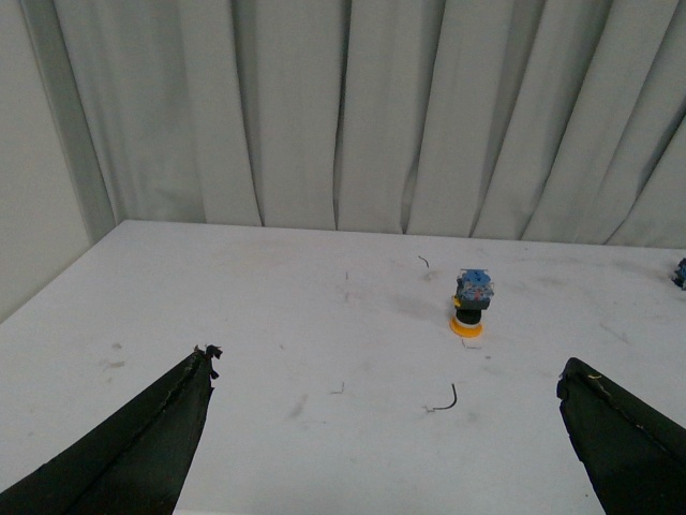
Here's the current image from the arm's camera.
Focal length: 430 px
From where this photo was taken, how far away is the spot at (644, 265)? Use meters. 0.658 meters
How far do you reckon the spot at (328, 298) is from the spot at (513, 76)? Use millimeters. 380 millimeters
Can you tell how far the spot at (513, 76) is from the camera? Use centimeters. 55.9 centimeters
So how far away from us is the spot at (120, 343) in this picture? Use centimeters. 47.3 centimeters
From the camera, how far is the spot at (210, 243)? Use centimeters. 67.4 centimeters
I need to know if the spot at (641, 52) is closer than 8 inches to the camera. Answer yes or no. no
